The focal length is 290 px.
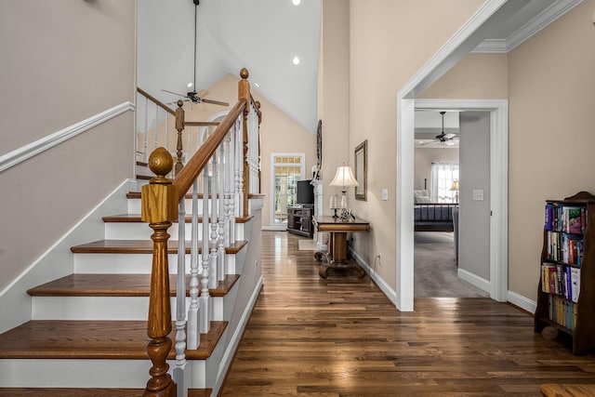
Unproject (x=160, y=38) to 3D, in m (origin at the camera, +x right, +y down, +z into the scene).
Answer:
(-2.74, -3.20, 5.77)

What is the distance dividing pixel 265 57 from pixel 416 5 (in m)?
5.05

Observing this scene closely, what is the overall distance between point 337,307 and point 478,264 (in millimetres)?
1842

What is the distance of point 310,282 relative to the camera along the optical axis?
346cm

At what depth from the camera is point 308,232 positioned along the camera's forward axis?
726cm

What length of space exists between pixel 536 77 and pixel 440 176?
8.25 metres

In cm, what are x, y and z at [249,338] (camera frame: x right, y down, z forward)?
(-35, 102, 209)

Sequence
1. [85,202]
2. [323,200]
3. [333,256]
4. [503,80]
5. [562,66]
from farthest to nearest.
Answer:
[323,200], [333,256], [503,80], [562,66], [85,202]

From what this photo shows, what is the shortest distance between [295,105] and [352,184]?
4.78m

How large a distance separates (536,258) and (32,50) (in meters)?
3.91

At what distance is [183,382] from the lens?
112 centimetres

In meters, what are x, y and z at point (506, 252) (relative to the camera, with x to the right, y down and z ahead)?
(2.07, 0.53, 2.86)

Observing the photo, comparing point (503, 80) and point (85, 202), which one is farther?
point (503, 80)

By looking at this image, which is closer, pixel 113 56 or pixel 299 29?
pixel 113 56

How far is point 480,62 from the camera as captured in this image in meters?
2.92

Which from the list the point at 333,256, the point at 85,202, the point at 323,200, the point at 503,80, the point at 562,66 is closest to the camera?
the point at 85,202

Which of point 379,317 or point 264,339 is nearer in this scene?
point 264,339

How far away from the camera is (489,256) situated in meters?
3.12

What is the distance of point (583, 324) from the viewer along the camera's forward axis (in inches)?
74.4

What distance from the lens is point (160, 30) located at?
5633mm

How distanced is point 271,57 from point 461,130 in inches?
185

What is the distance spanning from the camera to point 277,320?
2.40 m

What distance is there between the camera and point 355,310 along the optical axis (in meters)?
2.64
